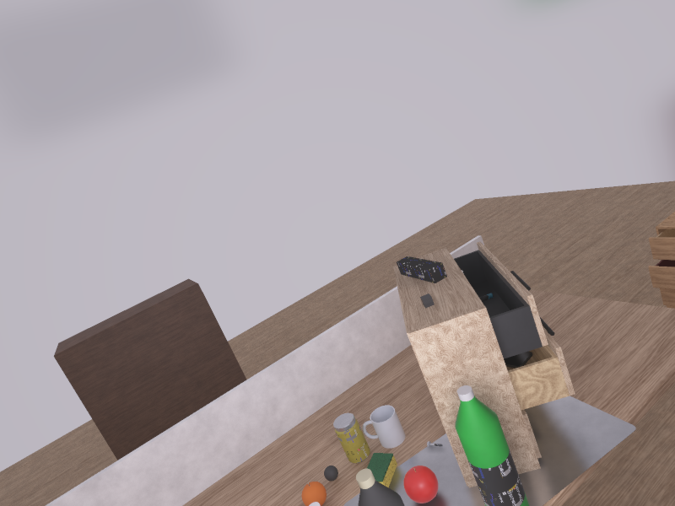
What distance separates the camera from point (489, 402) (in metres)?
1.01

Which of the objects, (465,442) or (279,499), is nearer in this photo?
(465,442)

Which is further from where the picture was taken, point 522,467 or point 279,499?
point 279,499

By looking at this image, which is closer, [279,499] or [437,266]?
[437,266]

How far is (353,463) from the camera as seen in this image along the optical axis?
130.8 cm

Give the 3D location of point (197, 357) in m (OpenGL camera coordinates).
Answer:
(-0.776, -0.584, -2.533)

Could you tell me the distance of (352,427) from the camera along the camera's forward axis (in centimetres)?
127.7

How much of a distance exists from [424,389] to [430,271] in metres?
0.53

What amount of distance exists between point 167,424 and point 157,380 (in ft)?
0.83

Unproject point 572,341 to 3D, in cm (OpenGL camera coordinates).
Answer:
(74.4, -27.9, -144.3)

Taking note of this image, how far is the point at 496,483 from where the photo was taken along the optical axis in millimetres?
917

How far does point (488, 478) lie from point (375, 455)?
39.4cm

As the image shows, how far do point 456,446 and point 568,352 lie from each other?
22.61 inches

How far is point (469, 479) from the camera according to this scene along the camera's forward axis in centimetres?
106.9

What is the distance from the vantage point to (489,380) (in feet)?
3.27

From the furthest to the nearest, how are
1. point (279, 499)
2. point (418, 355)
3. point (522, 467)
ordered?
point (279, 499)
point (522, 467)
point (418, 355)

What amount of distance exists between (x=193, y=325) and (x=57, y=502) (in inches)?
50.29

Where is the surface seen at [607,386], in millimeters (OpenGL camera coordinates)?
(714, -354, -1206)

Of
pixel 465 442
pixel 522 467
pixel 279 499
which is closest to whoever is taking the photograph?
pixel 465 442

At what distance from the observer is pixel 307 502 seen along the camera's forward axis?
118.0 centimetres

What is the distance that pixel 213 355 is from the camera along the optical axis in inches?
101.32

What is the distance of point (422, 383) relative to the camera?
154.6 cm

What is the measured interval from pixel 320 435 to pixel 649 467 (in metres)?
1.44
